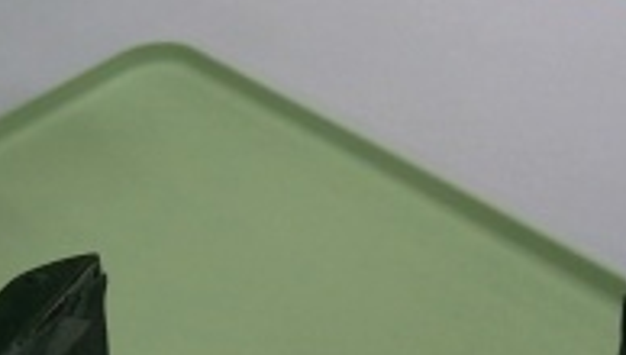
How far back from the lens is the spot at pixel [95, 50]? (Unit: millimetres) A rough figure will do.
Answer:
464
Who's farther from the camera here, the spot at pixel [143, 40] or the spot at pixel [314, 146]?
Answer:
spot at pixel [143, 40]
Identify whichever of the spot at pixel [582, 317] and the spot at pixel [56, 56] lies farther from the camera.
Answer:
spot at pixel [56, 56]
From the camera, how far is the spot at pixel [366, 292]? (Unit: millimetres) A rough figure will do.
Answer:
293
